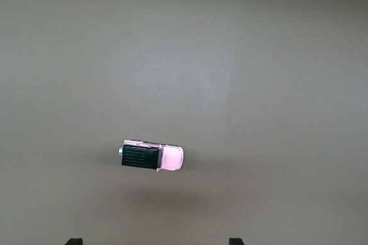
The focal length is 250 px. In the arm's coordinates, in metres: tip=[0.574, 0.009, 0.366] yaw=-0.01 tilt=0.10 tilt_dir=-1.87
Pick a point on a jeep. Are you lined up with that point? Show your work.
Jeep: at (153, 157)
Where the gripper would land: (171, 149)
Gap right in the picture ≈ -0.036 m
Gap up in the picture ≈ -0.012 m
Picture right, in the arm's axes = (cos(yaw), sin(yaw)) = (cos(-0.01), sin(-0.01)) = (1.000, -0.010)
Picture up, in the arm's axes = (-sin(yaw), cos(yaw)) = (0.010, 1.000)
Move = gap right · picture right + gap up · picture up = -0.036 · (1.000, -0.010) + (-0.012) · (0.010, 1.000) = (-0.036, -0.012) m
New position = tip + move = (0.574, 0.009) + (-0.036, -0.012) = (0.538, -0.003) m
Length of the move = √((-0.036)² + (-0.012)²) = 0.038 m
Lined up (within 0.02 m)? 0.038 ≥ 0.02, so no
